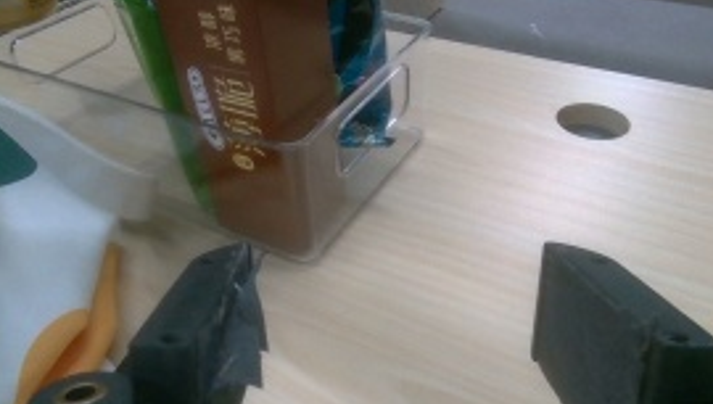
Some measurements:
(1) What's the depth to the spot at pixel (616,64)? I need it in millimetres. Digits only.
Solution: 1874
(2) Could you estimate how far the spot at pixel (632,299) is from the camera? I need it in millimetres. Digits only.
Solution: 77
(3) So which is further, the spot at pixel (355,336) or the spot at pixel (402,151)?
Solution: spot at pixel (402,151)
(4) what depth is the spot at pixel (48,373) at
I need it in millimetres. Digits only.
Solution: 213
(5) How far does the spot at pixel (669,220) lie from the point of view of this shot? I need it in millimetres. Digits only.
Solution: 330
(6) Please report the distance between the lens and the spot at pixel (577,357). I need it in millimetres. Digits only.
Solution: 86
